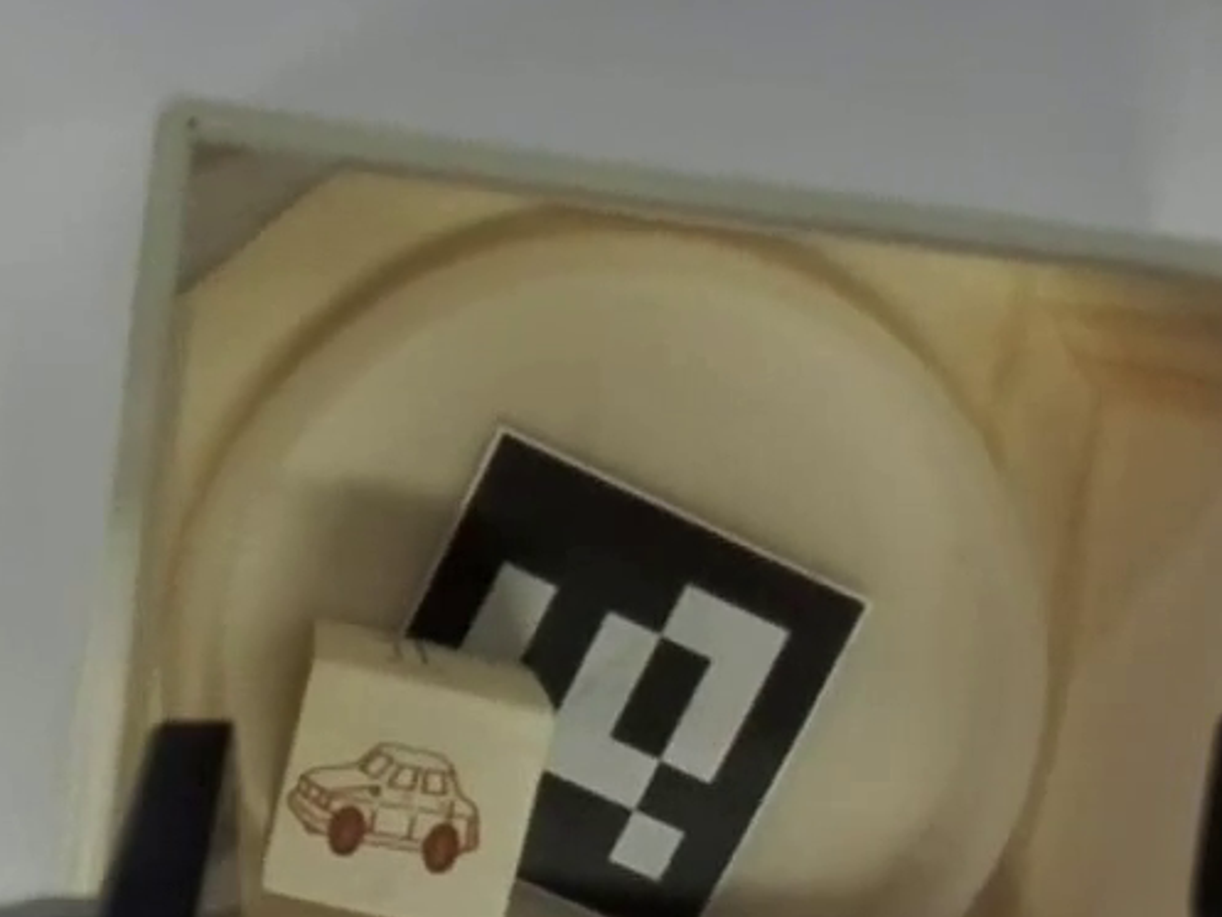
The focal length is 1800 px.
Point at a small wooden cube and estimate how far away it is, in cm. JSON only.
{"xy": [429, 719], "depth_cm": 20.8}
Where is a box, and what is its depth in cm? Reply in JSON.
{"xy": [1171, 374], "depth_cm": 20.7}
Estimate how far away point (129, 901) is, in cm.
12.6
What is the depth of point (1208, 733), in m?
0.201
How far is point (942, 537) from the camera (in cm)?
23.6
